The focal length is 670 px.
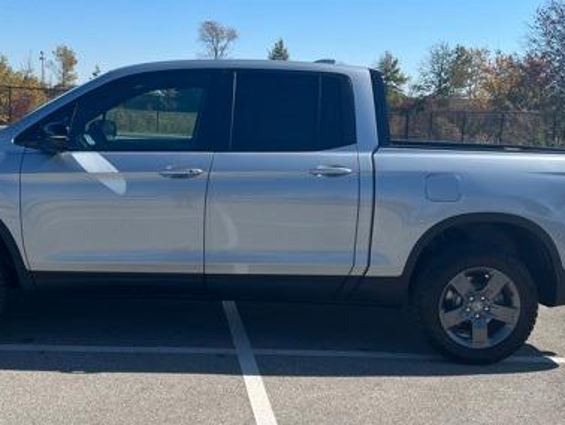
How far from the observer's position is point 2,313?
450cm

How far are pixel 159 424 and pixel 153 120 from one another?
75.1 inches

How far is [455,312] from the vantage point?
449 centimetres

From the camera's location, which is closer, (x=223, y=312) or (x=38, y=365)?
(x=38, y=365)

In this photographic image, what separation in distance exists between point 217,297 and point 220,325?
717 mm

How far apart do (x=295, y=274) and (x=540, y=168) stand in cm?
171

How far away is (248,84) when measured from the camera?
4.33 meters

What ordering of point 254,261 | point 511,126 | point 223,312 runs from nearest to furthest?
point 254,261
point 223,312
point 511,126

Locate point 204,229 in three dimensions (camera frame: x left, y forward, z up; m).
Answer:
(0.50, 4.19, -0.11)

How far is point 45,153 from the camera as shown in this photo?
4.08 meters

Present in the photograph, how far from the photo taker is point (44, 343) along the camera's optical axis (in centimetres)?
444

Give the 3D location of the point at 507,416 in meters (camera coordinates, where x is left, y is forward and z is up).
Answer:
(-1.25, 3.86, -1.13)

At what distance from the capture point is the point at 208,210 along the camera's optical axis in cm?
416

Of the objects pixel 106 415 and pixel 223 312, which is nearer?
pixel 106 415

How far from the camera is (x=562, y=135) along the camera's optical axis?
58.1 feet

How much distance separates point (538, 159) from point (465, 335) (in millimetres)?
1250

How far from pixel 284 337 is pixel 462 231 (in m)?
1.45

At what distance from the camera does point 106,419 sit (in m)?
3.46

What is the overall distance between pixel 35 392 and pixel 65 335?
3.01 feet

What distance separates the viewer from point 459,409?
3.90 meters

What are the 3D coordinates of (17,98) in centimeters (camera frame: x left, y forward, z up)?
(1270, 3083, 547)

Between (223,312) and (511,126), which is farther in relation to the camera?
(511,126)

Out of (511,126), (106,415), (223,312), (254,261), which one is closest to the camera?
(106,415)
